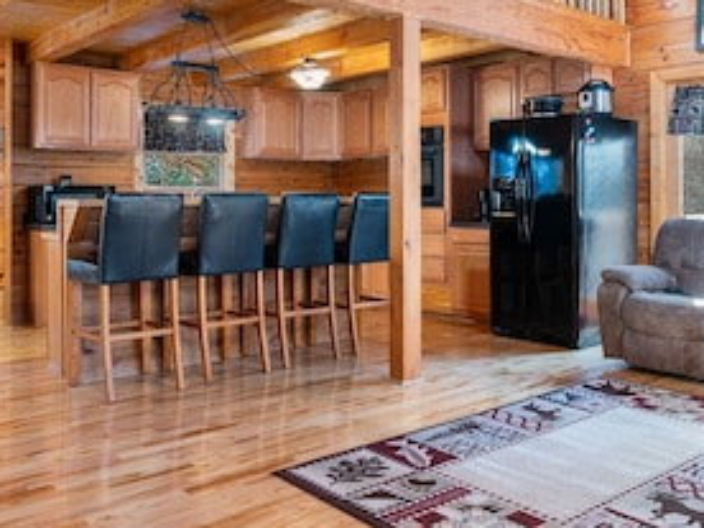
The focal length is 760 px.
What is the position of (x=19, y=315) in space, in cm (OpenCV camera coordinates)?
(-280, 40, 723)

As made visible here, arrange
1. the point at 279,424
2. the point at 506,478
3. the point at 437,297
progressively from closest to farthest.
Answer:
1. the point at 506,478
2. the point at 279,424
3. the point at 437,297

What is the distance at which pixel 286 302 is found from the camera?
537 centimetres

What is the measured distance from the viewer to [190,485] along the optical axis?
3019 millimetres

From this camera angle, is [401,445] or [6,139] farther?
[6,139]

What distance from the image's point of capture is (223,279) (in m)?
5.11

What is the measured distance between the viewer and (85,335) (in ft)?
14.7

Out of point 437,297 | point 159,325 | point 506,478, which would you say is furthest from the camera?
point 437,297

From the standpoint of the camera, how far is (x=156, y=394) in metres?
4.38

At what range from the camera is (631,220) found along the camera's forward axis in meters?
5.49

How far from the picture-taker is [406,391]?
4233mm

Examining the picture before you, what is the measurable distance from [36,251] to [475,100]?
4.00m

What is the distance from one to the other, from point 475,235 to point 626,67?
1862 millimetres

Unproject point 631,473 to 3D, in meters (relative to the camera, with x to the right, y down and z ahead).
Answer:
(1.08, 0.80, 2.86)

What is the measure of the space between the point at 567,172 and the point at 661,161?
0.95 metres

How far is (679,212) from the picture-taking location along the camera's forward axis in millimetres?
5371

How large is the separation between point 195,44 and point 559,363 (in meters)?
3.94

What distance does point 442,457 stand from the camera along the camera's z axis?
124 inches

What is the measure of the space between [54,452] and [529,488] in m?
1.98

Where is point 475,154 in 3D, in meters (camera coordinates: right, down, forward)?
(1.14, -1.00, 6.73)

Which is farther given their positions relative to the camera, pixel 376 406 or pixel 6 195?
pixel 6 195

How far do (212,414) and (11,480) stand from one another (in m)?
0.96
